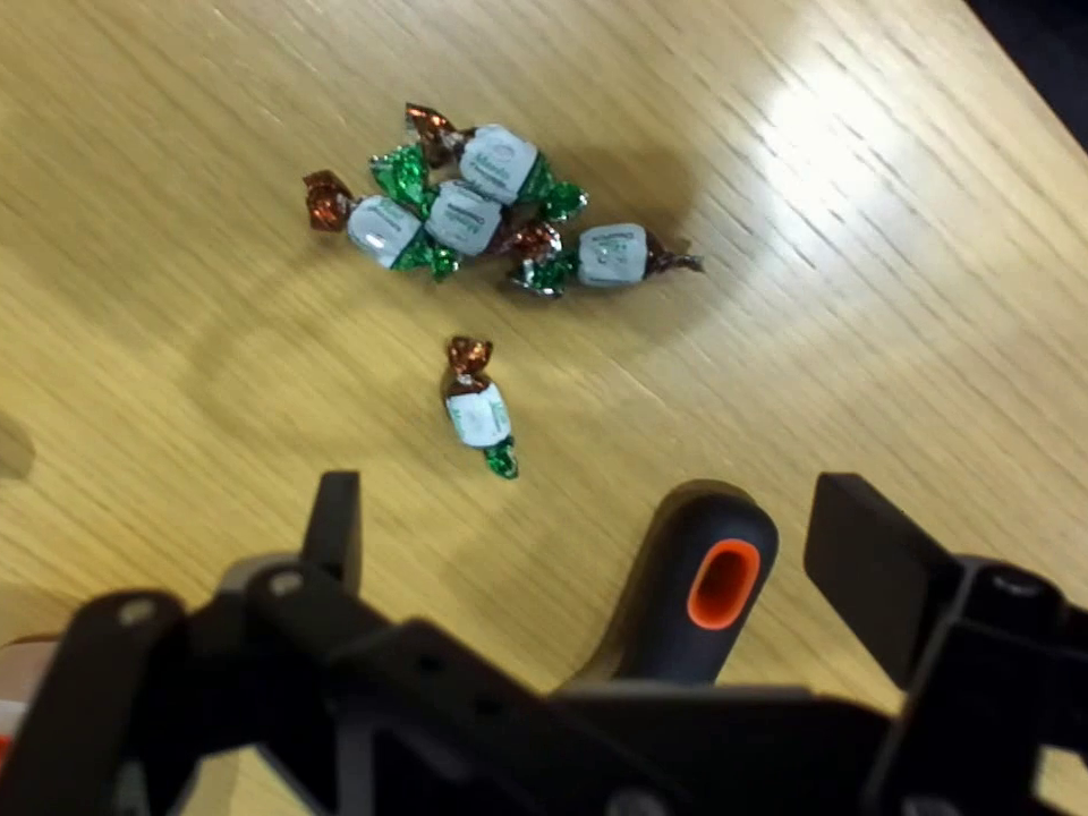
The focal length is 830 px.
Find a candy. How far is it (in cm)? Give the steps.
Pixel: (473, 394)
Edges: (450, 415), (504, 403)
Size in the image = √((504 − 450)² + (415 − 403)²) = 55 px
Actual size ≈ 2.0 cm
Distance = focal length × actual size / size in the image = 830 × 2.0 / 55 = 30.2 cm
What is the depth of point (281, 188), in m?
0.281
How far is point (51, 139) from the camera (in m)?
0.282
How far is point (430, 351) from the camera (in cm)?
30.1
